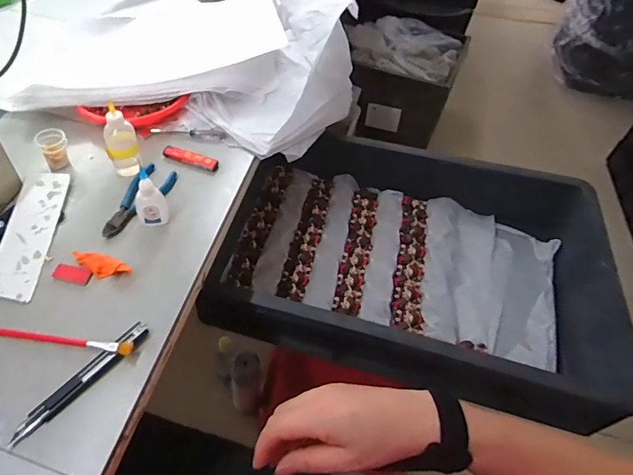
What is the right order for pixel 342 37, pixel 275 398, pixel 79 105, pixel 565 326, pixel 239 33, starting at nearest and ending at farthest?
pixel 79 105
pixel 239 33
pixel 565 326
pixel 342 37
pixel 275 398

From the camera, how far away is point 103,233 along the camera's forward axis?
18.64 inches

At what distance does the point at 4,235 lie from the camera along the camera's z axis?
45.0cm

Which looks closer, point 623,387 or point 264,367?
point 623,387

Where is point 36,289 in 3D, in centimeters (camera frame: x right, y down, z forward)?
(-29.5, 5.5, 42.1)

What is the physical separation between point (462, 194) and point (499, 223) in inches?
3.43

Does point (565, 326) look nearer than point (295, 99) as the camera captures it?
No

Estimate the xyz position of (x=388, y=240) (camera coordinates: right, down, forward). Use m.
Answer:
(0.125, 0.005, 0.822)

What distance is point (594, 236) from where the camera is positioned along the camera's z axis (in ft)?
2.523

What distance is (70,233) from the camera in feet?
1.545

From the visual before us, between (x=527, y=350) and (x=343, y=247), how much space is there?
1.051ft

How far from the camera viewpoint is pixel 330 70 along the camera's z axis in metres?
0.787

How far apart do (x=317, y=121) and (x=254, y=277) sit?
274mm

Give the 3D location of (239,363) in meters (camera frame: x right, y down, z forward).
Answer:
(-0.174, 0.277, 0.950)

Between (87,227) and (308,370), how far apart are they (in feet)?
1.783

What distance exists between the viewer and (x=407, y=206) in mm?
880

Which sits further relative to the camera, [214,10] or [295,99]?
[214,10]

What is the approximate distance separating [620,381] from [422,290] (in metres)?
0.269

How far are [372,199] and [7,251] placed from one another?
2.074ft

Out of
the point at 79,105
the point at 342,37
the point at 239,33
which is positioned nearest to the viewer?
the point at 79,105

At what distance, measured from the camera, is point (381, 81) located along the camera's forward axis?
164.1 centimetres

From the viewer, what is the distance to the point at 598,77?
7.835 feet

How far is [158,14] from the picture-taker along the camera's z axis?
0.791 metres
